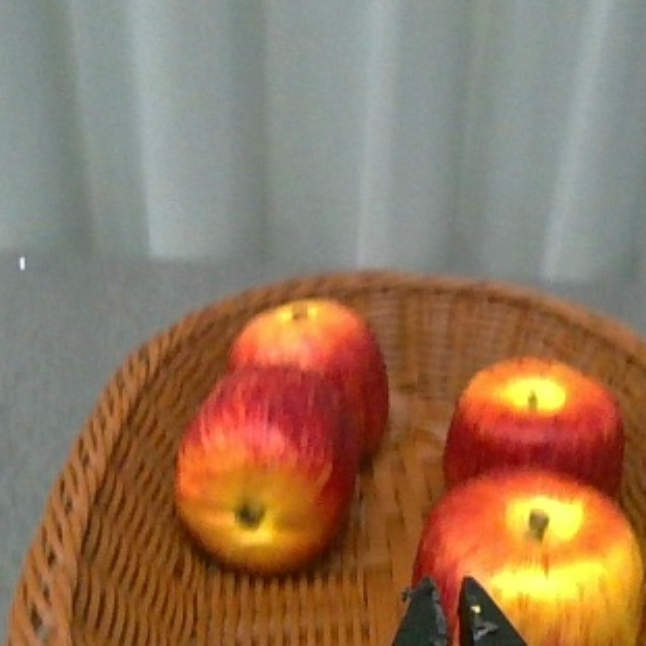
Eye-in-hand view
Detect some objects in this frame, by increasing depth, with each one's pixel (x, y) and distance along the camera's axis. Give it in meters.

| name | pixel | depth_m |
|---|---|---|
| red apple | [268, 462] | 0.276 |
| red apple | [526, 412] | 0.297 |
| red apple | [331, 339] | 0.338 |

